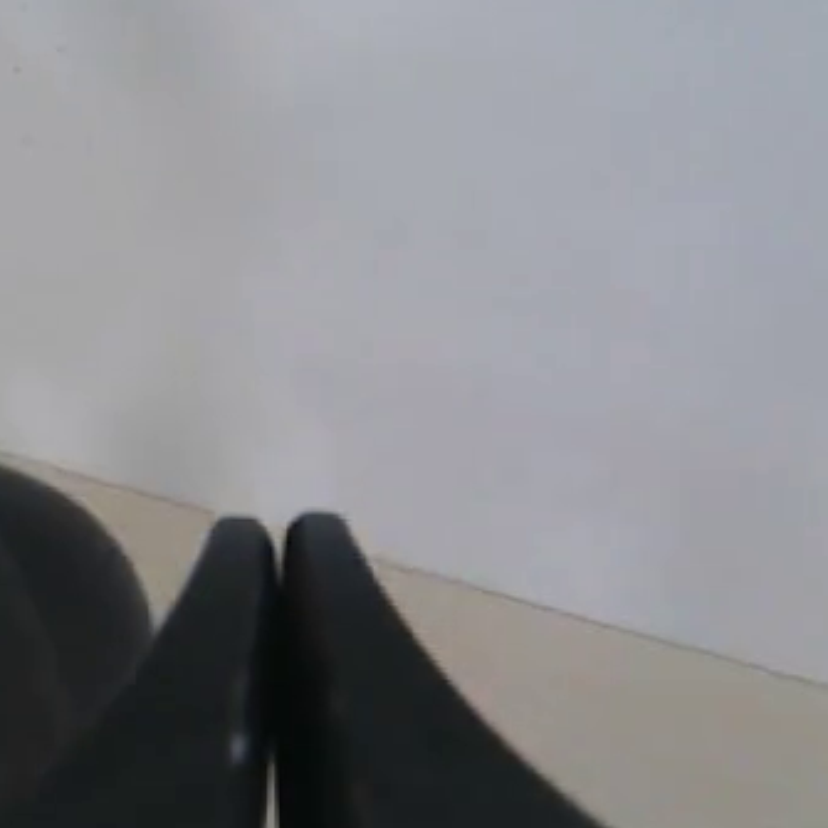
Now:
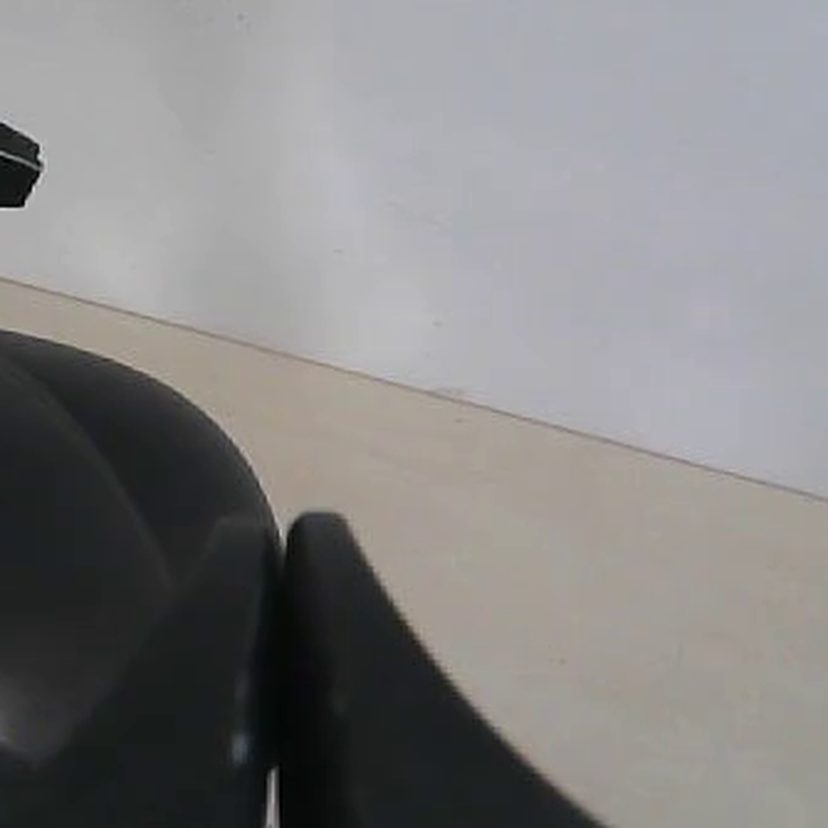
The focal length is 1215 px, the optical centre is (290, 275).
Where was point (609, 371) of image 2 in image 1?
[503, 519]
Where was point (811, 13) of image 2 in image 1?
[644, 199]
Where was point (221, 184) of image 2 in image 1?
[154, 342]
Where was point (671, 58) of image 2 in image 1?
[534, 234]
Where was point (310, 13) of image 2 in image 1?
[231, 191]
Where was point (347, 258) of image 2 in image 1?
[266, 411]
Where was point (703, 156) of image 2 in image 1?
[568, 320]
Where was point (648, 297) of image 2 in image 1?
[532, 448]
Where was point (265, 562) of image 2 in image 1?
on the gripper
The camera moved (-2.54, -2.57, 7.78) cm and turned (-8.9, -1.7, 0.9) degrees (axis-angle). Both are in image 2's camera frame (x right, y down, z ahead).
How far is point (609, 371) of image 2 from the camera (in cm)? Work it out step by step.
In image 1: (503, 519)
Lens distortion: small
Without the rotation = (503, 519) rotated by (8.9, 1.7, -0.9) degrees = (538, 324)
Disparity in x = 538 - 609 = -71 px
Pixels from centre = 538 - 290 = 248 px
Depth = (focal length * move right - pixels from centre * move ahead) / disparity = (1215 * (-2.54) - 248 * 7.78) / (-71) = (-3086.1 - 1929.44) / (-71) = -5015.54 / (-71) = 70.6 cm
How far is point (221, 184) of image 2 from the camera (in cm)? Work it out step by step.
In image 1: (154, 342)
Lens distortion: small
Without the rotation = (154, 342) rotated by (8.9, 1.7, -0.9) degrees = (190, 155)
Disparity in x = 190 - 221 = -31 px
Pixels from centre = 190 - 290 = -100 px
Depth = (focal length * move right - pixels from centre * move ahead) / disparity = (1215 * (-2.54) - (-100) * 7.78) / (-31) = (-3086.1 - (-778)) / (-31) = -2308.1 / (-31) = 74.5 cm
